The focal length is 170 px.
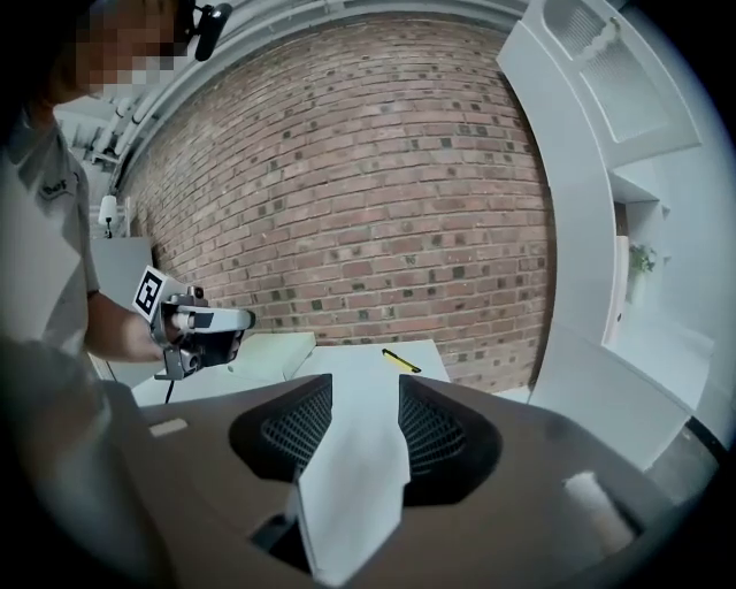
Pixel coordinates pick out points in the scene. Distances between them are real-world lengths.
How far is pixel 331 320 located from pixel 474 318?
55.8 centimetres

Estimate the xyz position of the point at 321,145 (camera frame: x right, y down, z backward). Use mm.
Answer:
(-174, -545, -519)

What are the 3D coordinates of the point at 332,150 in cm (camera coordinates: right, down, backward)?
(-12.9, -51.7, -52.1)

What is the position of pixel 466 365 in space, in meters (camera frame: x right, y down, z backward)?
(0.420, 0.313, -0.658)

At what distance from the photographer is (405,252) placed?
0.58 m

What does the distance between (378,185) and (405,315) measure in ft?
1.55

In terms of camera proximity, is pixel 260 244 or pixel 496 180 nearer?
pixel 496 180

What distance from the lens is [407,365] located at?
479 mm

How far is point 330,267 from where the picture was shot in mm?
624

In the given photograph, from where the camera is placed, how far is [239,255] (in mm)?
655

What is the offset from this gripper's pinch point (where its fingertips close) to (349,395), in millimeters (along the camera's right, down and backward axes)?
(-43, 211, -300)

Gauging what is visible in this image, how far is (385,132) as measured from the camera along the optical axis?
48.8 centimetres

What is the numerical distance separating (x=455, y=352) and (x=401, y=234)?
1.691 feet

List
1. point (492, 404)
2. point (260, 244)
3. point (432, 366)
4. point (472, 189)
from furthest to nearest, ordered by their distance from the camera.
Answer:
point (260, 244), point (472, 189), point (432, 366), point (492, 404)

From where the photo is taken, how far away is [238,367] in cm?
47.8

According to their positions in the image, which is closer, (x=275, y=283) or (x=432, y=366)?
(x=432, y=366)

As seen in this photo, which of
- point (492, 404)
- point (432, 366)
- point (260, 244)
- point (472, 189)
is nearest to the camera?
point (492, 404)

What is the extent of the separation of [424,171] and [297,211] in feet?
1.57

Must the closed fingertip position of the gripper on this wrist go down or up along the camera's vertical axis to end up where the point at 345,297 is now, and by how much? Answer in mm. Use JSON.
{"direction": "up", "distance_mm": 35}

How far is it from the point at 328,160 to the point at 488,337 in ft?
3.03

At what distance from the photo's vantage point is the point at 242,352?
0.55 meters

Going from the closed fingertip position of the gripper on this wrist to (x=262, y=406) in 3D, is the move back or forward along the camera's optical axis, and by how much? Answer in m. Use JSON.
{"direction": "back", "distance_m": 0.055}

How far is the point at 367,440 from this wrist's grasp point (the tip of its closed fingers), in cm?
29.0

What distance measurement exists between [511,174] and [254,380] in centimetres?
116.5

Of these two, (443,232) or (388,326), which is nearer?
(443,232)

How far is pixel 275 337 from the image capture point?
26.32 inches

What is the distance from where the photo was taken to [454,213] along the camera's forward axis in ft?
1.75
